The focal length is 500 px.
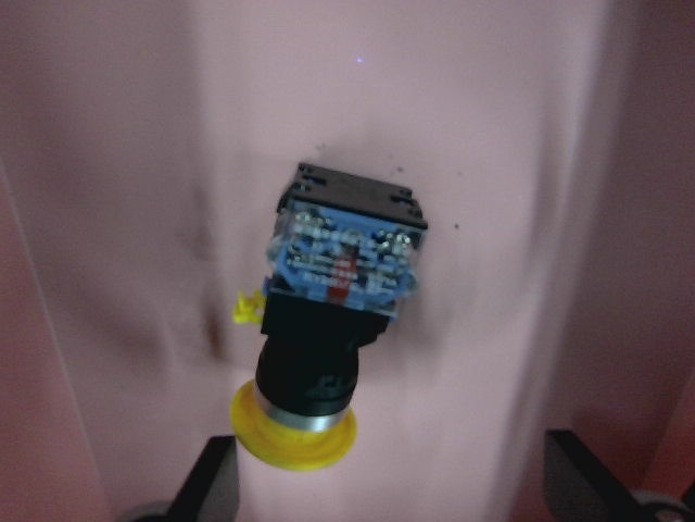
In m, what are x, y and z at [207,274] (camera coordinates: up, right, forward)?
(-0.003, -0.042, 0.150)

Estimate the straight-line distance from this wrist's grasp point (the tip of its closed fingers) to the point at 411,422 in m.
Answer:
0.021

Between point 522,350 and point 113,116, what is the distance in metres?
0.139

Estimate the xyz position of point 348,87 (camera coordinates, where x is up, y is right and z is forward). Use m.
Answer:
(0.044, 0.000, 0.126)

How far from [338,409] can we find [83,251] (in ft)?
0.281

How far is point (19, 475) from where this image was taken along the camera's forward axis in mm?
149

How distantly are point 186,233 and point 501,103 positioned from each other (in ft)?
0.302

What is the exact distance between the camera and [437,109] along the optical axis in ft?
0.422

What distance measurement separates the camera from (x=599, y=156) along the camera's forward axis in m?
0.135

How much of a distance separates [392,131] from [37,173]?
95mm

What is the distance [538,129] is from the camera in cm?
13.2

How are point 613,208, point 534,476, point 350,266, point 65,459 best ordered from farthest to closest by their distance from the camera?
1. point 534,476
2. point 65,459
3. point 613,208
4. point 350,266

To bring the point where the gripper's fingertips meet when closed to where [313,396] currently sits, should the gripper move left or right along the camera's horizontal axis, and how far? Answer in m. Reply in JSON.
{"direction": "left", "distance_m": 0.021}

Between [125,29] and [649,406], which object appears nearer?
[125,29]

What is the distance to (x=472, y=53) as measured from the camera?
0.123 m

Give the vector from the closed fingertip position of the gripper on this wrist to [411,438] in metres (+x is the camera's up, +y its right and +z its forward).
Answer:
(-0.006, 0.010, 0.023)

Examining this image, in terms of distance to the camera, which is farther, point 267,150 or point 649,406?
point 649,406

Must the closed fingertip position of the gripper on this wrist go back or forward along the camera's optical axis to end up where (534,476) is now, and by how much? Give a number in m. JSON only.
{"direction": "forward", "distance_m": 0.034}

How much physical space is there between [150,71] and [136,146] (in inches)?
0.77

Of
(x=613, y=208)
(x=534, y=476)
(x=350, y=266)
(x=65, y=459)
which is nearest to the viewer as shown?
(x=350, y=266)

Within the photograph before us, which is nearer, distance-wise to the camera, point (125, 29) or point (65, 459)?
point (125, 29)

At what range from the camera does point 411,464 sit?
190 millimetres

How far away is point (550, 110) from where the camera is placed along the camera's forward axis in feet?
0.424

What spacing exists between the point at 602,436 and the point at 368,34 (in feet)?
0.530

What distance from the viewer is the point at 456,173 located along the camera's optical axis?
13.7cm

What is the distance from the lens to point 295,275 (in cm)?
11.5

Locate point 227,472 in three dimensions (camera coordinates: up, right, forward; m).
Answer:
(-0.053, -0.031, 0.127)
